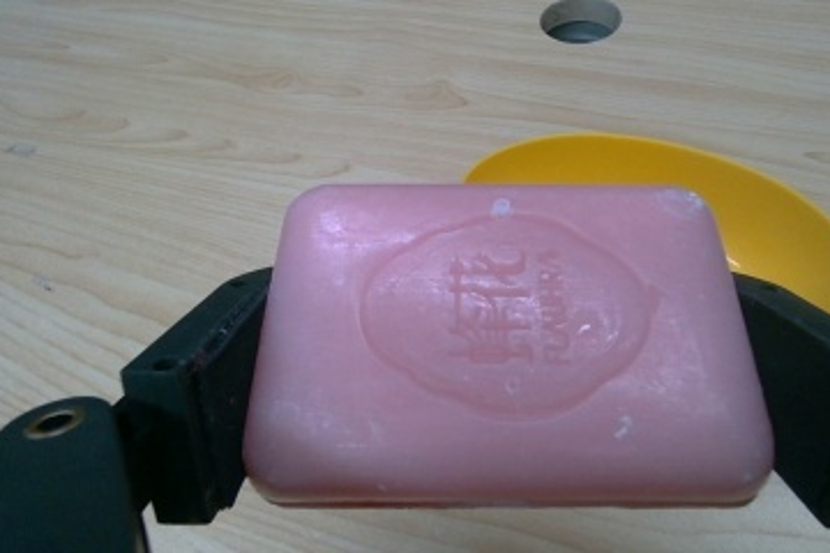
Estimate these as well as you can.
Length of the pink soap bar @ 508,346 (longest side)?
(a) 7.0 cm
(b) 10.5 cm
(a)
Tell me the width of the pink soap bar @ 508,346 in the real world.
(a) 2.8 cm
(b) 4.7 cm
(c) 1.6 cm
(b)
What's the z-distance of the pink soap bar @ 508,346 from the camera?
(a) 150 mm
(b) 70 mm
(b)
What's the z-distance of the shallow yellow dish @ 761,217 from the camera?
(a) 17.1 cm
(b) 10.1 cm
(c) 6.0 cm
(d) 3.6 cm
(a)
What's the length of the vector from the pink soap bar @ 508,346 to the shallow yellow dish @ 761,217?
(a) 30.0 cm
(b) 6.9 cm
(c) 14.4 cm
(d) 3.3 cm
(c)
